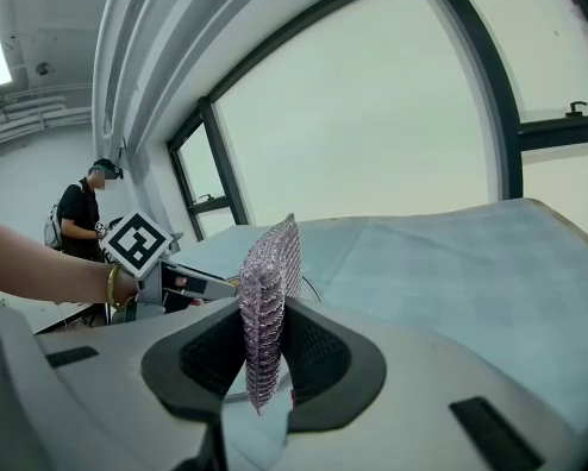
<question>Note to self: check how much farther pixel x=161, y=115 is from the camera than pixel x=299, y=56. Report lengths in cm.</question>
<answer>34.6</answer>
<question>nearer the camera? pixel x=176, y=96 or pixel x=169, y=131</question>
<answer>pixel x=176, y=96</answer>
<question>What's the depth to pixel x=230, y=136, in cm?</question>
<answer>123.1</answer>
